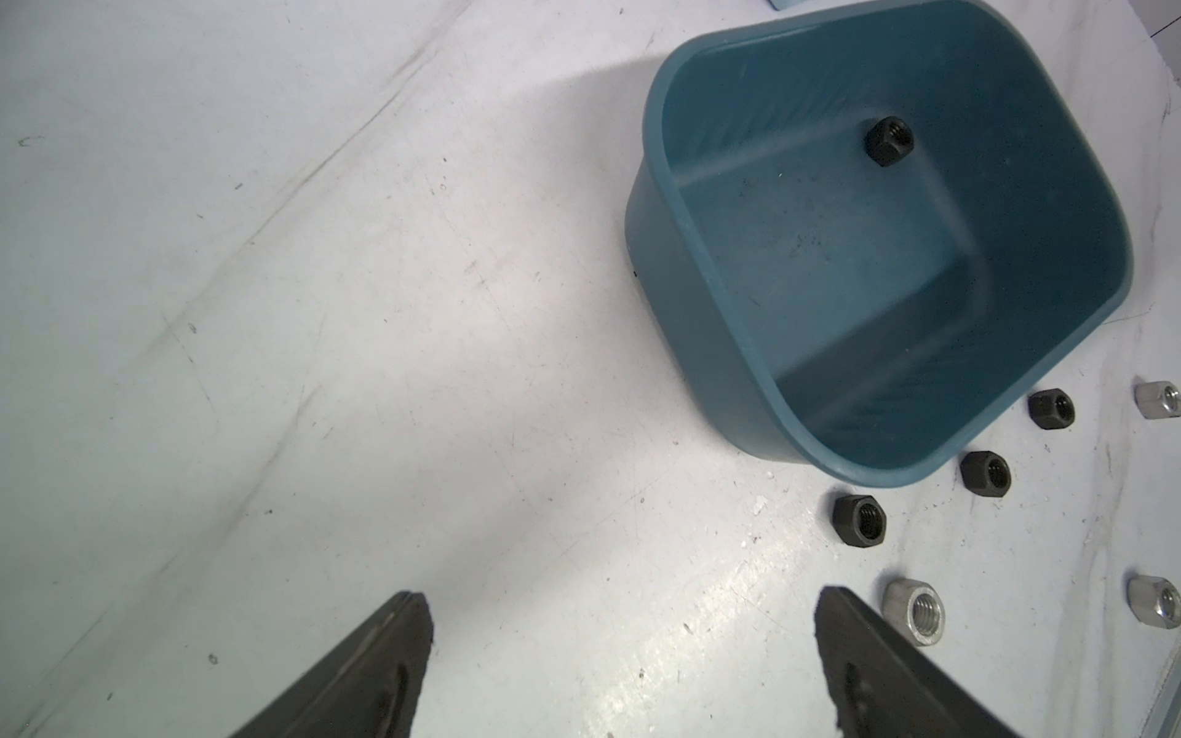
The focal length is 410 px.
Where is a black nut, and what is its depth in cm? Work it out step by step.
Location: (858, 516)
Edges: (831, 521), (886, 521)
Apparent size = 886 − 831 = 55 px
Real size ≈ 2.5 cm
Distance from the camera = focal length × real size / apparent size = 410 × 2.5 / 55 = 18.6 cm
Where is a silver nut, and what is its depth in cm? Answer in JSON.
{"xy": [912, 606], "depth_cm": 19.0}
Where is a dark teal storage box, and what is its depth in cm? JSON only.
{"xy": [867, 301], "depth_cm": 23.0}
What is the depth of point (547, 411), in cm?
17.0
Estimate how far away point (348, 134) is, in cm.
16.7
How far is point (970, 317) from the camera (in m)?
0.248
